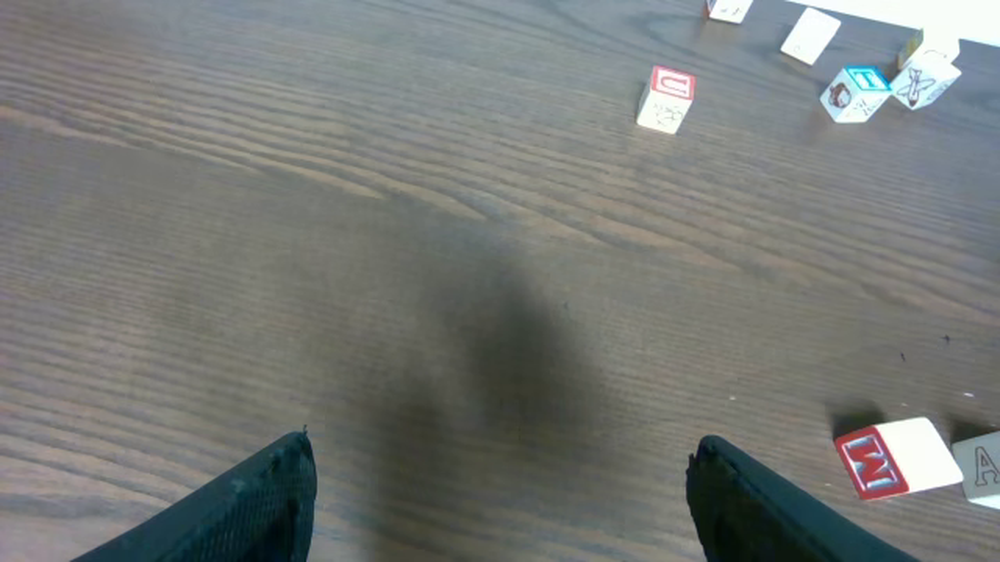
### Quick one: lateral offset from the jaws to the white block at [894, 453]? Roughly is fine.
7 in to the right

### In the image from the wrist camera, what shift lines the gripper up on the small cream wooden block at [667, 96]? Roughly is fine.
4 in to the right and 1 in up

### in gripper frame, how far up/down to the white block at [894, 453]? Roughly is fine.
4 in down

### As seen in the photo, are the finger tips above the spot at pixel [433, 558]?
yes

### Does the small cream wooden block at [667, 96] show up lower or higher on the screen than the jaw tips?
higher

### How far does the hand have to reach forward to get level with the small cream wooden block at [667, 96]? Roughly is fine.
around 12 in

